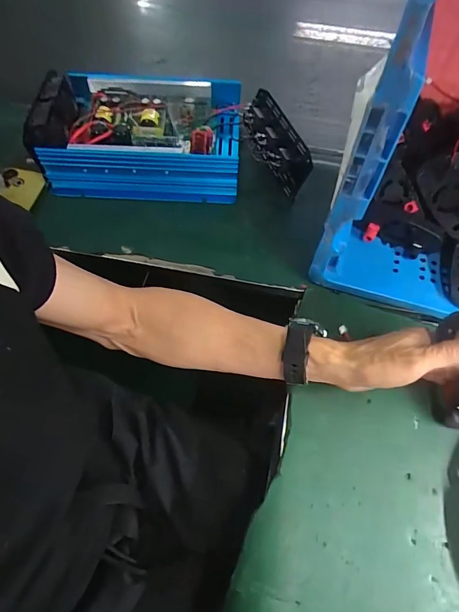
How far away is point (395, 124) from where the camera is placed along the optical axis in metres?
0.32

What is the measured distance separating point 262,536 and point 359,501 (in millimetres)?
106

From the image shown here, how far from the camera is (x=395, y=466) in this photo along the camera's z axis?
16.39 inches

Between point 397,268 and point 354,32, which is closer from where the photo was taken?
point 397,268

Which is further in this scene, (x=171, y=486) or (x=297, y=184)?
(x=297, y=184)

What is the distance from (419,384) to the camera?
45.4cm

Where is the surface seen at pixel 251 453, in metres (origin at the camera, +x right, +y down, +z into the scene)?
(0.029, 0.197, 0.514)

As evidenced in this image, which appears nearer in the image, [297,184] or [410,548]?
[410,548]

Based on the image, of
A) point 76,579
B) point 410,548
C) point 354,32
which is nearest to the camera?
point 410,548

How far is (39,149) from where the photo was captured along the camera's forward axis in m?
0.54

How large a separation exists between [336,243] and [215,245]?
18.3 centimetres

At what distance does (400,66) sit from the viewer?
29.1 centimetres

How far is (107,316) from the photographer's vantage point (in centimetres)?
42.0

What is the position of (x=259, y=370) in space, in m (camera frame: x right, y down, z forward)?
(0.033, 0.072, 0.425)

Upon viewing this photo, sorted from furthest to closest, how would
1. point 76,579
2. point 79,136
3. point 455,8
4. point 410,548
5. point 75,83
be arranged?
1. point 75,83
2. point 79,136
3. point 455,8
4. point 76,579
5. point 410,548

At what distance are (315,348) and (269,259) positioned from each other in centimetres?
20.2

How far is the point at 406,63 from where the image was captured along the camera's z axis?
287 millimetres

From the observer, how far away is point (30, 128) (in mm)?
545

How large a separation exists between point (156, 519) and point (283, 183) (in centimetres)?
50.7

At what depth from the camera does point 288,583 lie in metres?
0.36

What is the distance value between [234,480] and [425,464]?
0.743ft

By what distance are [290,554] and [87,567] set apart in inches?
9.19

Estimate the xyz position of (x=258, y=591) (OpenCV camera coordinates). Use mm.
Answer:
(27, 266, 357)
